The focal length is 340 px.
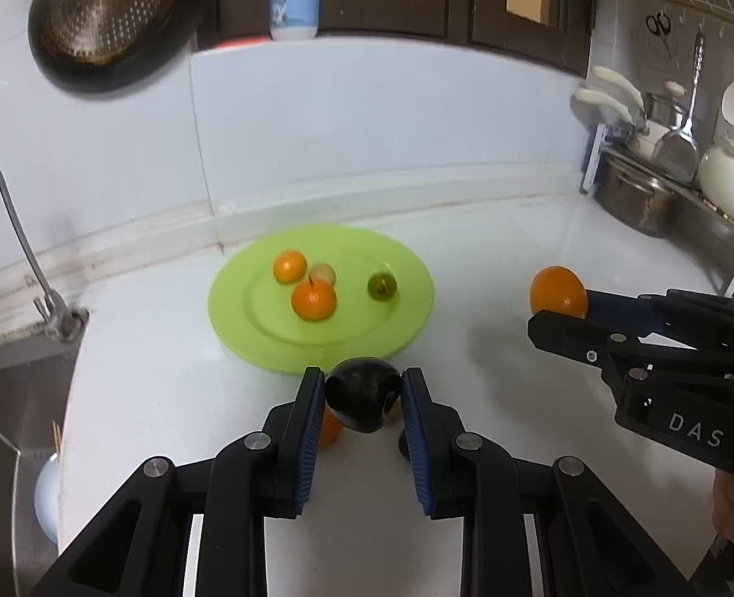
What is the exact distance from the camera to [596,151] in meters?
0.54

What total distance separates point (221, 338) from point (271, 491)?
0.23 meters

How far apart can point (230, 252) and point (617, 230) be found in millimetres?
649

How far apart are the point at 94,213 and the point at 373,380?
424 millimetres

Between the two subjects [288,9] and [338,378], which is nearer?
[338,378]

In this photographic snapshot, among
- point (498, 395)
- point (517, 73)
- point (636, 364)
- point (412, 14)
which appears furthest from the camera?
point (517, 73)

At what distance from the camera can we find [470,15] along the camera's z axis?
1.288 ft

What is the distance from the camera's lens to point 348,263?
377mm

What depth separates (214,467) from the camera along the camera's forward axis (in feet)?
0.22

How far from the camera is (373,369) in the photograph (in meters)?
0.12

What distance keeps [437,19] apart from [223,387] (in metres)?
0.56

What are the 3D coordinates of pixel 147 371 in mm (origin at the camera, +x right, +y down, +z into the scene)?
(-198, 67, 260)

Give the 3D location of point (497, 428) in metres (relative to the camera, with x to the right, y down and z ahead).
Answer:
(0.099, 0.099, 0.233)

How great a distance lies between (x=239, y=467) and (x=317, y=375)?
49 mm

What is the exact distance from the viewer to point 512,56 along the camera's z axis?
455 mm

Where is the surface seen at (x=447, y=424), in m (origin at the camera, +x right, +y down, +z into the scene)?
(0.023, 0.036, 0.090)

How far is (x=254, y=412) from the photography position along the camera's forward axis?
24.1cm

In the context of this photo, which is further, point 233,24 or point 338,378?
point 233,24

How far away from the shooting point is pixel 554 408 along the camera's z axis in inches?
9.59

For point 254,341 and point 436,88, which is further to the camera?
point 436,88

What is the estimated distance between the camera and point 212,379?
0.858 ft

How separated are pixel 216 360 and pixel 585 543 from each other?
11.44 inches

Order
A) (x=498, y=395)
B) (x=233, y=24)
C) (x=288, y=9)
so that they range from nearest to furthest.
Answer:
(x=498, y=395) < (x=288, y=9) < (x=233, y=24)
